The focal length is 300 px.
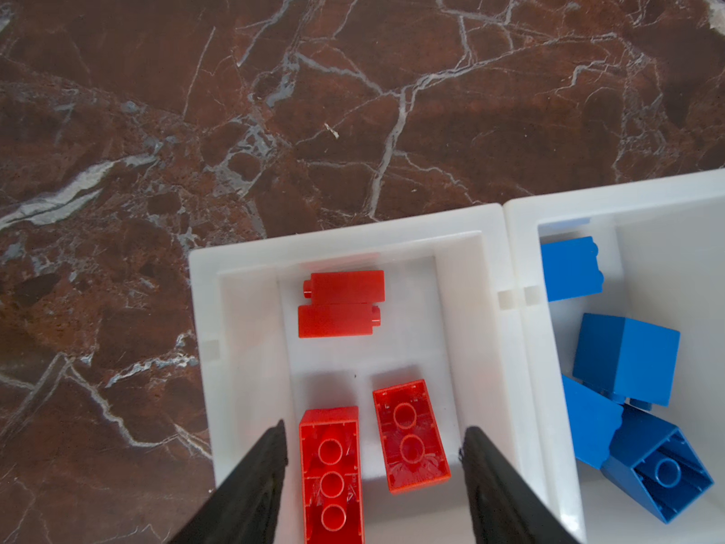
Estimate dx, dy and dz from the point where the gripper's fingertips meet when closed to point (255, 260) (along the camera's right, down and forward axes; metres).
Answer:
(-0.042, -0.054, 0.021)

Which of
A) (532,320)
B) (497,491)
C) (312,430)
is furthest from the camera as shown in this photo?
(312,430)

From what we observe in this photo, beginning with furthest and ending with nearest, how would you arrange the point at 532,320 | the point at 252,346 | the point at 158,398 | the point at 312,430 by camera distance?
the point at 158,398 > the point at 312,430 > the point at 252,346 > the point at 532,320

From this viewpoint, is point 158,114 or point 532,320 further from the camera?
point 158,114

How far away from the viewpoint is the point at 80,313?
194 millimetres

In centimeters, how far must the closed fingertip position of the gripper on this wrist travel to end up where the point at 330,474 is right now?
9.1

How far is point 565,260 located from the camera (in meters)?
0.174

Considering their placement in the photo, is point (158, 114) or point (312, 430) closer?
point (312, 430)

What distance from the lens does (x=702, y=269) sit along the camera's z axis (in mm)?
145

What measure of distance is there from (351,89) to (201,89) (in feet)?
0.314

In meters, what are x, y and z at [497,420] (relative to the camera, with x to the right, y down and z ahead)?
(0.056, 0.057, 0.124)

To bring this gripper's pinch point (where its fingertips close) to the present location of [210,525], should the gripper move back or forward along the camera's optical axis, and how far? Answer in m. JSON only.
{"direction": "back", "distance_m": 0.033}

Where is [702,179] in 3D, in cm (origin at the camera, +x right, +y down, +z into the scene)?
(13.4, -3.4, 11.4)

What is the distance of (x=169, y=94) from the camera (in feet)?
0.653

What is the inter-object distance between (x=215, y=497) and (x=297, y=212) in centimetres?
15.1

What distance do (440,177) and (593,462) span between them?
16.6cm

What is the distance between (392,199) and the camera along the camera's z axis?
7.68 inches

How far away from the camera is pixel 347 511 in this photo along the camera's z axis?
0.543 feet

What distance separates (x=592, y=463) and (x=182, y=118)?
0.295 meters

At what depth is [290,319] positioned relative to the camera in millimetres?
190

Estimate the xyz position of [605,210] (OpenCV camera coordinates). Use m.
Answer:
(0.094, -0.022, 0.114)

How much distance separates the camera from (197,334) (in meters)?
0.115

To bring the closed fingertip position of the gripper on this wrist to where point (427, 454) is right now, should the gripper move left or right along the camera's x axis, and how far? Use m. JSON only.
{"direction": "right", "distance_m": 0.032}

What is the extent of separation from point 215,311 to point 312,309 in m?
0.053

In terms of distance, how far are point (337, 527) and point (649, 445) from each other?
16.3 cm

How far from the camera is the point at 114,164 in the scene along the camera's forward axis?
0.197 metres

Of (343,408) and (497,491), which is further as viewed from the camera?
(343,408)
